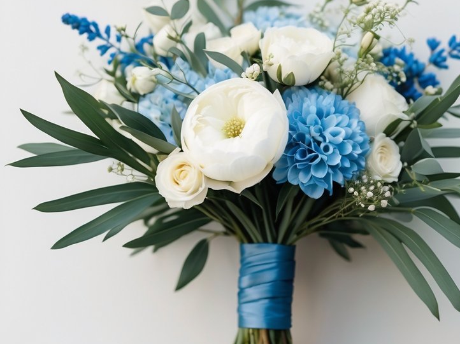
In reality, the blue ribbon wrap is 5 cm wide.
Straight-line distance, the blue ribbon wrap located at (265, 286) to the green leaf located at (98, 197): 16 cm.
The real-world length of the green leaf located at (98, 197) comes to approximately 10 cm.
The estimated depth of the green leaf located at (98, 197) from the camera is 72 cm.
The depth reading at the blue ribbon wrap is 75 cm.
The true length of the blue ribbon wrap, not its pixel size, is 7 cm.
